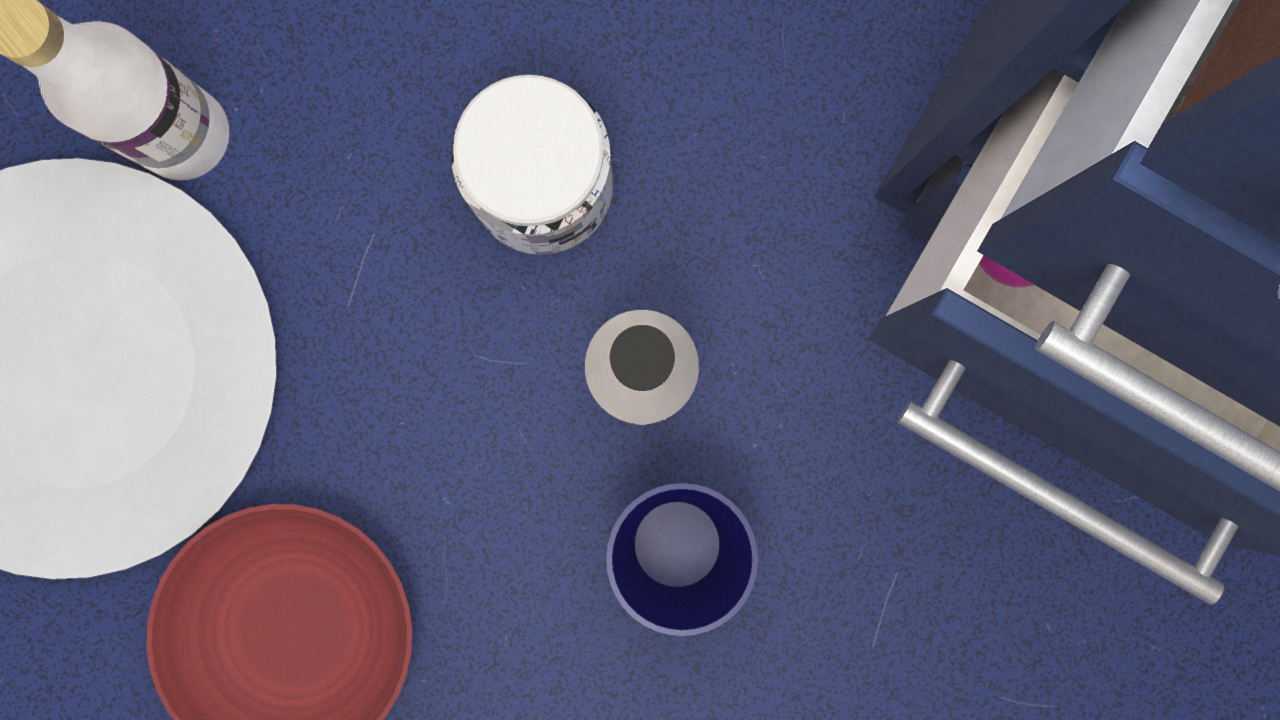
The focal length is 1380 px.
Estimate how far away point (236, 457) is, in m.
0.842
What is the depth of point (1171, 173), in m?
0.341
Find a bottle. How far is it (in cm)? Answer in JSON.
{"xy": [641, 367], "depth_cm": 63.0}
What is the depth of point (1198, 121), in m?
0.315
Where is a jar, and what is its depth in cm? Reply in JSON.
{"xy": [534, 164], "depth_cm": 75.2}
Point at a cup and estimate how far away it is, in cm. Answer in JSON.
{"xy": [682, 559], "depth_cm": 85.2}
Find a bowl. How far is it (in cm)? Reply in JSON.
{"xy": [279, 621], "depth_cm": 84.9}
